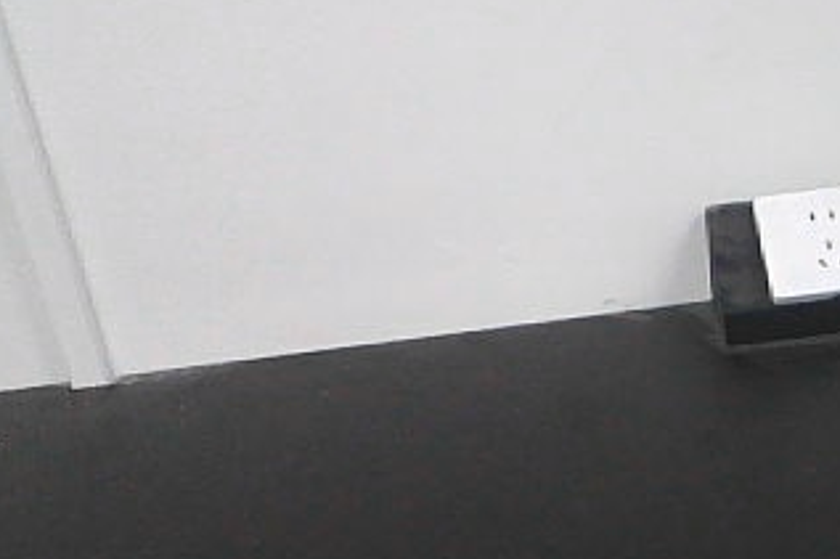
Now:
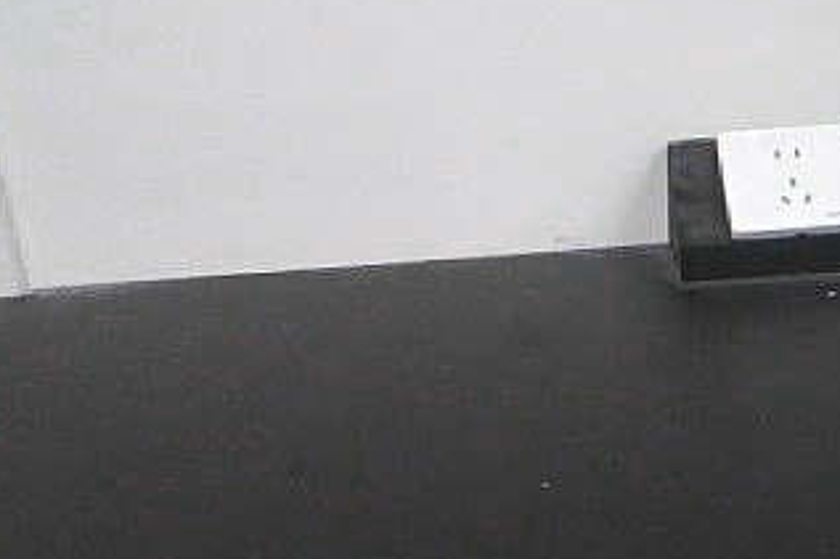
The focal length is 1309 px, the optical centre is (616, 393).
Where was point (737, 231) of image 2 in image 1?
[778, 296]
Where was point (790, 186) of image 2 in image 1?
[827, 249]
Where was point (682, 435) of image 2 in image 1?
[734, 517]
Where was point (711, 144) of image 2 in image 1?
[748, 208]
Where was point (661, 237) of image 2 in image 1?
[705, 296]
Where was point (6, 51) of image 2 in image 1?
[82, 159]
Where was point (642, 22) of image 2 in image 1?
[676, 96]
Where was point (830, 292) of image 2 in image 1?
out of view
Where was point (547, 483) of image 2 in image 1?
out of view
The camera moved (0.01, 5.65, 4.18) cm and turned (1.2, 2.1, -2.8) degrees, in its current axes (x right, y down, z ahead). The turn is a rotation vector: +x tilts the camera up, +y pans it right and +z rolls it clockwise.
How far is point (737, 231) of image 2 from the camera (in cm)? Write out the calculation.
In image 1: (778, 296)
Lens distortion: small
With the camera's turn undone = (778, 296) rotated by (-1.2, -2.1, 2.8) degrees = (733, 331)
Shift in y = 331 - 231 = 100 px
Pixels from centre = 331 - 393 = -62 px
Depth = (focal length · move down - pixels from centre · move ahead) / shift = (1309 · 5.65 - (-62) · 4.18) / 100 = (7395.85 - (-259.16)) / 100 = 7655.01 / 100 = 76.6 cm
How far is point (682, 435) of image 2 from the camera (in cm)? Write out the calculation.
In image 1: (734, 517)
Lens distortion: small
With the camera's turn undone = (734, 517) rotated by (-1.2, -2.1, 2.8) degrees = (679, 549)
Shift in y = 549 - 435 = 114 px
Pixels from centre = 549 - 393 = 156 px
Depth = (focal length · move down - pixels from centre · move ahead) / shift = (1309 · 5.65 - 156 · 4.18) / 114 = (7395.85 - 652.08) / 114 = 6743.77 / 114 = 59.2 cm
